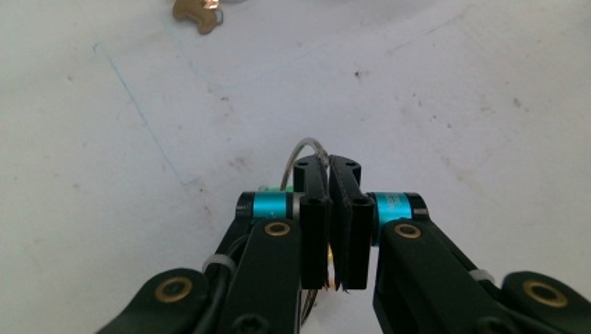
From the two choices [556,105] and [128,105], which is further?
[556,105]

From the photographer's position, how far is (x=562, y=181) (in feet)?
0.802

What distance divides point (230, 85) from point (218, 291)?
21.1cm

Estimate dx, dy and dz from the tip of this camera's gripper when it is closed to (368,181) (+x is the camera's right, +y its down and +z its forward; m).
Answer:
(0.045, 0.004, 0.115)

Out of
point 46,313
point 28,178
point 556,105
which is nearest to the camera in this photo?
point 46,313

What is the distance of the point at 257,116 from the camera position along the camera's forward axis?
9.39 inches

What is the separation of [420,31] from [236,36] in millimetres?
172

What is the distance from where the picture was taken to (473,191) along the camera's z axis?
234mm

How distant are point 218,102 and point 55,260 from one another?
0.152 meters

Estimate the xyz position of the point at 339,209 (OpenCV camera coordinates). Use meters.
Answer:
(0.013, 0.012, 0.087)

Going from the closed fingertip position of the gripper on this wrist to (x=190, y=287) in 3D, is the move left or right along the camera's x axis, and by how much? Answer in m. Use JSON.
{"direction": "left", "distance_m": 0.029}

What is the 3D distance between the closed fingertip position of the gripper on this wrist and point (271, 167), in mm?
115

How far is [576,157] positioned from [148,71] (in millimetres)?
362

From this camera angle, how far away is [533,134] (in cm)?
25.7

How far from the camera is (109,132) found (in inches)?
8.77

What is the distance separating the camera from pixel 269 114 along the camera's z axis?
0.788 feet

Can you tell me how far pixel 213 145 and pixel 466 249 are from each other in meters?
0.200

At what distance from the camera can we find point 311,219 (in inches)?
3.27

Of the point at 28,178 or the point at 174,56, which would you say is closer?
the point at 28,178

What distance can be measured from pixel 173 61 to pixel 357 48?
15.9cm

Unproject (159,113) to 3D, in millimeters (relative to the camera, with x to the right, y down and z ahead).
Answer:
(-105, -41, 232)

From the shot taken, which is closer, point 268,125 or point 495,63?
point 268,125

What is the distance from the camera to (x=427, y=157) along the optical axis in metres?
0.240

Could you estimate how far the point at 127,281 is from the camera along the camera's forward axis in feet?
0.624

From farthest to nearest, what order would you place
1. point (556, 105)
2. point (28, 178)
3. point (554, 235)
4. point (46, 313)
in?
point (556, 105)
point (554, 235)
point (28, 178)
point (46, 313)

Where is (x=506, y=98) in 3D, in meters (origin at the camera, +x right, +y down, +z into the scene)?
(0.188, -0.061, 0.267)

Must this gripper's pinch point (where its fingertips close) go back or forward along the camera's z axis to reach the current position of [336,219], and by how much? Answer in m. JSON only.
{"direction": "back", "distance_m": 0.023}
